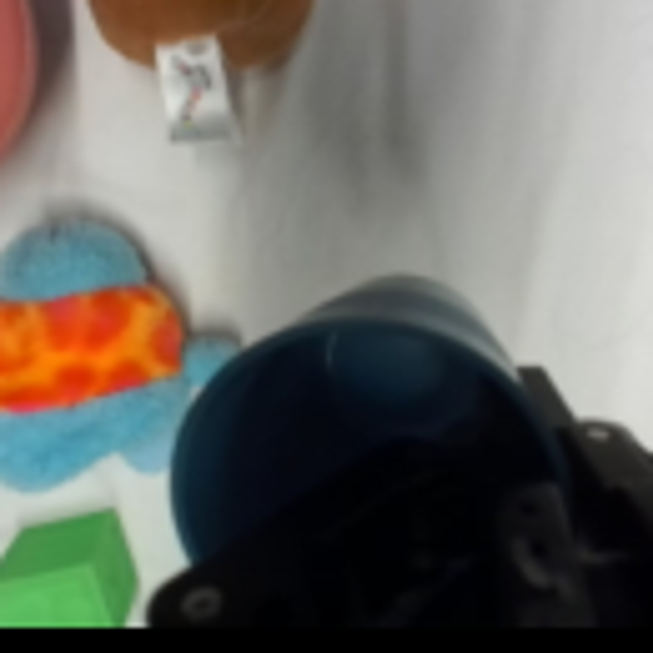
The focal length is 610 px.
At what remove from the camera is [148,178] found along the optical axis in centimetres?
33.3

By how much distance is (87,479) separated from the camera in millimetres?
383

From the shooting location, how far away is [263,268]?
0.348 meters

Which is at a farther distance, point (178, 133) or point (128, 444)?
point (128, 444)

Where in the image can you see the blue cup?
(344, 434)

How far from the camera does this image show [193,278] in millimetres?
349

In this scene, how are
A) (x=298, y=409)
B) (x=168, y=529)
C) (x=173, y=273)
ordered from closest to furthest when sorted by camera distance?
(x=298, y=409), (x=173, y=273), (x=168, y=529)

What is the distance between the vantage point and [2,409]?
0.291 m

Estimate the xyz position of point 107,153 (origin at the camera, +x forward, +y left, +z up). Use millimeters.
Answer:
(329, 110, 89)

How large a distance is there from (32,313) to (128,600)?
0.617ft

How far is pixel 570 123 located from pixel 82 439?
11.93 inches

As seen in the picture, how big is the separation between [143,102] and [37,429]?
16.6cm

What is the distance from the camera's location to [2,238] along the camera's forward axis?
1.113 feet

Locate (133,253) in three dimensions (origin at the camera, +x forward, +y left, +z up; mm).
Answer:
(320, 95, 37)

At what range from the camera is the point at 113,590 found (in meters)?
0.360

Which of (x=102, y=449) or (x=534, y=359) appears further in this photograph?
(x=534, y=359)

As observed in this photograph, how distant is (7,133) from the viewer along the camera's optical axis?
267 mm

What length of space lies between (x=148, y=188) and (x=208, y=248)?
4.3 cm

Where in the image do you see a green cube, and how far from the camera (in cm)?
(62, 575), 34.0 cm
